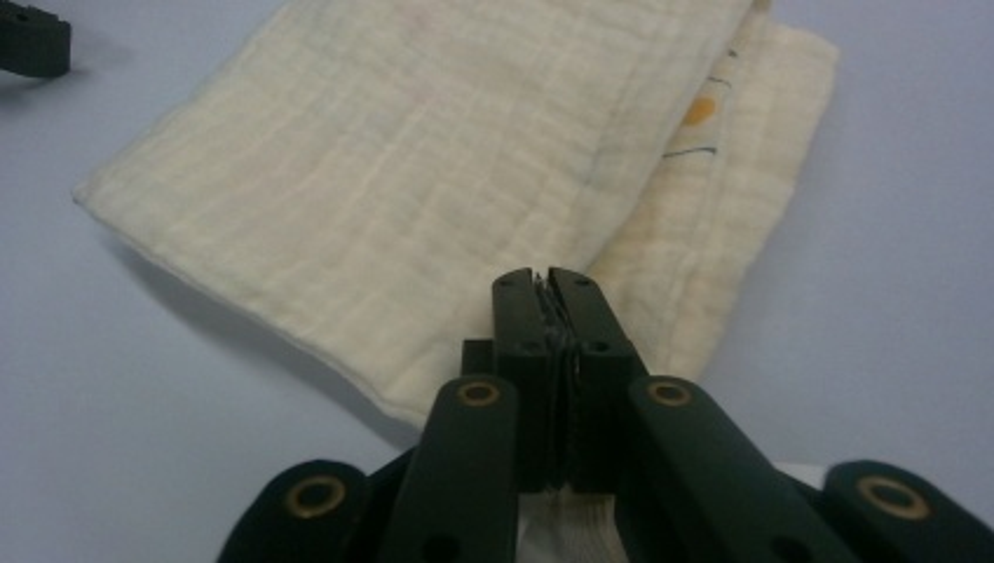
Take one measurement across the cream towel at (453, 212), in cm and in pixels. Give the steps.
Actual span ≈ 16.9 cm
Endpoints: (92, 212), (779, 212)
Span in pixels = 779 - 92 = 687 px
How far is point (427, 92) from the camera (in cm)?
16.7
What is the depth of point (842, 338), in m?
0.119
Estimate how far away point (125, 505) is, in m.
0.118
